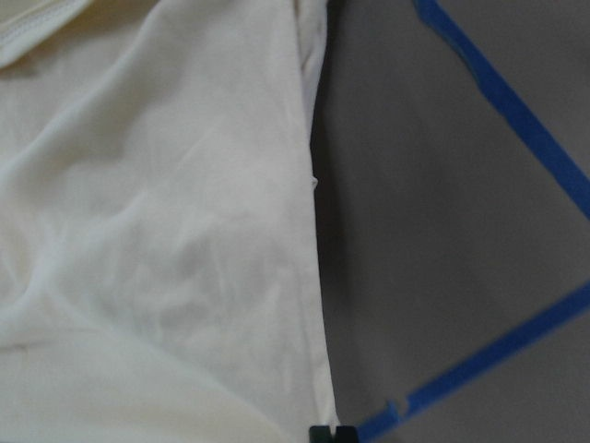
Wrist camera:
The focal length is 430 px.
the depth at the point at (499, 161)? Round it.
~19 centimeters
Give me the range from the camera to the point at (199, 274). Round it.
~21 centimeters
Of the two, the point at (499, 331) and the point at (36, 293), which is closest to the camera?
the point at (499, 331)
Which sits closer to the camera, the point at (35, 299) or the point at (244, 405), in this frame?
the point at (244, 405)
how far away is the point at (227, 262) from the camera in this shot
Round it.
~20 centimeters
